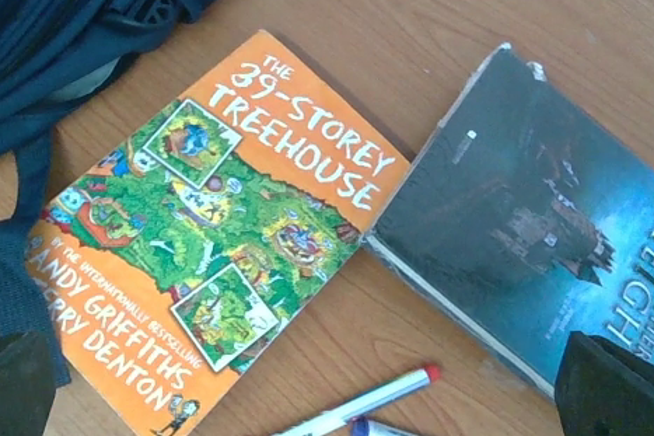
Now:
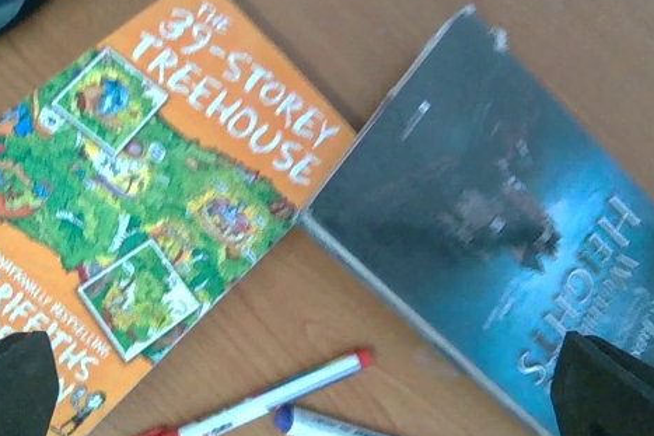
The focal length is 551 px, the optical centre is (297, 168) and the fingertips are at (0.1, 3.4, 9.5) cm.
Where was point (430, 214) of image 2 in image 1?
[485, 232]
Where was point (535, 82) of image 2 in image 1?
[574, 107]
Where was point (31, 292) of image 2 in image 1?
[131, 311]
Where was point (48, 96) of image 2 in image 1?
[140, 141]
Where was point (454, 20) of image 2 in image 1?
[492, 56]
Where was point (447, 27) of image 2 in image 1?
[486, 63]
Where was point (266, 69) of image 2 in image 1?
[326, 109]
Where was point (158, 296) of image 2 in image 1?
[241, 313]
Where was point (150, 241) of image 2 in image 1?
[232, 264]
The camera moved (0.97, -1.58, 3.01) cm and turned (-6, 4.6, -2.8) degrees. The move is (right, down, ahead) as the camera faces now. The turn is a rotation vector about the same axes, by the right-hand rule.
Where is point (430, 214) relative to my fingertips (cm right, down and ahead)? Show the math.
Same point in image 1: (485, 232)
Lens distortion: small
Without the rotation = (485, 232) rotated by (6, -4.6, 2.8) degrees = (434, 181)
Parallax in y = 181 - 214 = -33 px
Pixels from centre = 181 - 168 = 13 px
Depth = (focal length * move down - pixels from centre * move ahead) / parallax = (551 * (-1.58) - 13 * 3.01) / (-33) = (-870.58 - 39.13) / (-33) = -909.71 / (-33) = 27.6 cm
Right of the camera = (x - centre x) * depth / focal length = (430 - 297) * 27.6 / 551 = 6.7 cm
Down from the camera = (y - centre y) * depth / focal length = (214 - 168) * 27.6 / 551 = 2.3 cm
Offset = (right, down, depth) - fingertips = (6.7, 2.3, 27.6) - (0.1, 3.4, 9.5) = (6.6, -1.1, 18.1) cm
Would closing now pinch that exact spot? no
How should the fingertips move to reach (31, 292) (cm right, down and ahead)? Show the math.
Same point in image 1: (131, 311)
Lens distortion: small
Without the rotation = (131, 311) rotated by (6, -4.6, 2.8) degrees = (80, 245)
Parallax in x = 80 - 31 = 49 px
Pixels from centre = 80 - 297 = -217 px
Depth = (focal length * move right - pixels from centre * move ahead) / parallax = (551 * 0.97 - (-217) * 3.01) / 49 = (534.47 - (-653.17)) / 49 = 1187.64 / 49 = 24.2 cm
Right of the camera ~ -11.9 cm
Down from the camera ~ 5.5 cm
Offset = (right, down, depth) - fingertips = (-11.9, 5.5, 24.2) - (0.1, 3.4, 9.5) = (-12.0, 2.1, 14.7) cm
Would closing now pinch that exact spot? no
